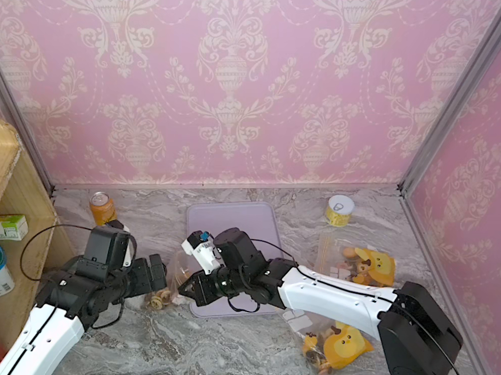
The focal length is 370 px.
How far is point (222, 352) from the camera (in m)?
0.889
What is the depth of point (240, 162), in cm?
118.3
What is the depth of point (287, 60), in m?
0.937
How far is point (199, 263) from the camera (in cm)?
77.0
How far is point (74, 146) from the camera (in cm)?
114.5
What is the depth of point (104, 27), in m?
0.877
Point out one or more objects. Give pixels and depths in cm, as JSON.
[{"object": "green white carton box", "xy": [2, 226], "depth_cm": 79.3}, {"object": "yellow tin can", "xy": [339, 209], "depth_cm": 109.4}]
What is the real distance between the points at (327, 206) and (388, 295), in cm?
63.1
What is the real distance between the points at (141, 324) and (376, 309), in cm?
59.8
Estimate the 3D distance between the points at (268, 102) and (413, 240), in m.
0.583
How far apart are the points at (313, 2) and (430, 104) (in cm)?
46.0
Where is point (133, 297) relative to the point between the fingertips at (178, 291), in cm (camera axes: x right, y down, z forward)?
-7.2, -1.7, -14.5
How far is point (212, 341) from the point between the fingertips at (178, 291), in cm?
17.1
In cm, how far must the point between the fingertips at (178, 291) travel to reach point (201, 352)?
17.3
